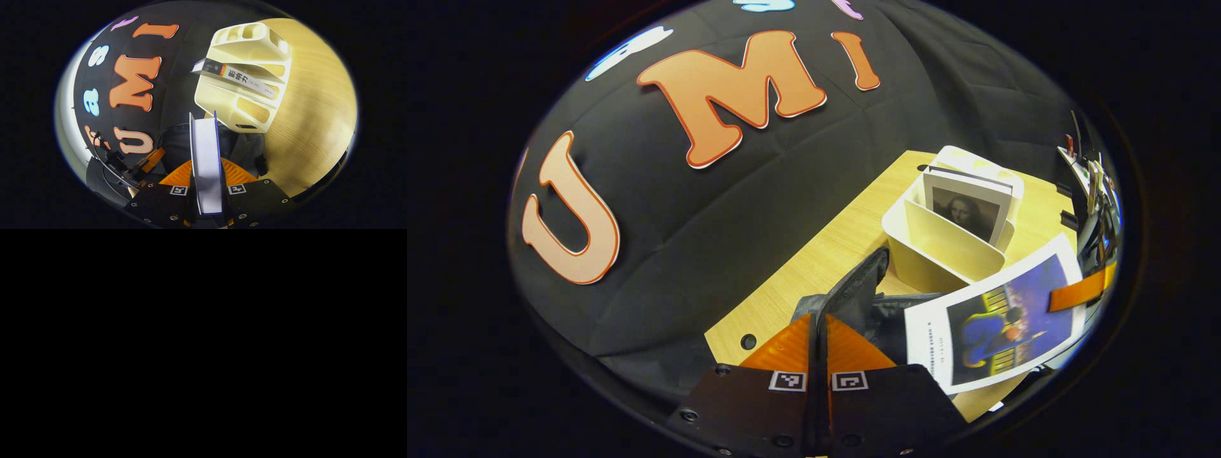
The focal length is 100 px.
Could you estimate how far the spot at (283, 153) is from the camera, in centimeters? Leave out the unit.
19.9
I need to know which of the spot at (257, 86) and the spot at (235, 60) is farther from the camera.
spot at (235, 60)
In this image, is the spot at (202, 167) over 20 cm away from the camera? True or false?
False
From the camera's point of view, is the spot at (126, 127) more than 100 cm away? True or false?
False
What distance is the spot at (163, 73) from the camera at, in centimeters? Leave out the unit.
52.3
